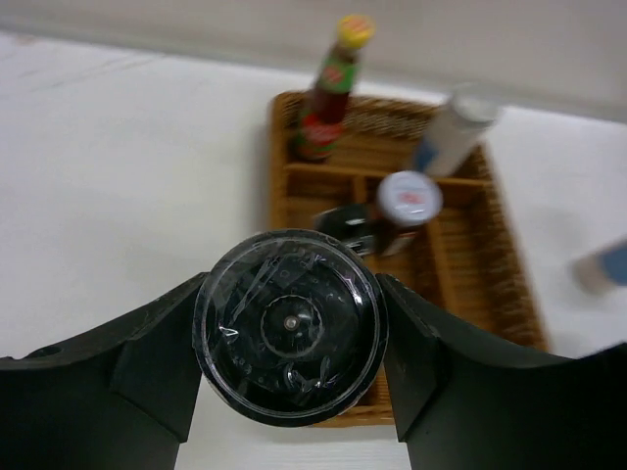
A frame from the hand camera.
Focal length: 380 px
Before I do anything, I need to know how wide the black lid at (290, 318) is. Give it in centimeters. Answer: ~6.1 cm.
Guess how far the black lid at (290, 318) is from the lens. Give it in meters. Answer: ~0.121 m.
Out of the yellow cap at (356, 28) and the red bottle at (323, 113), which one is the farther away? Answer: The red bottle.
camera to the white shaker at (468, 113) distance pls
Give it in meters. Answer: ~0.395 m.
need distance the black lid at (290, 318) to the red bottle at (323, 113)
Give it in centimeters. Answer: ~35.1 cm.
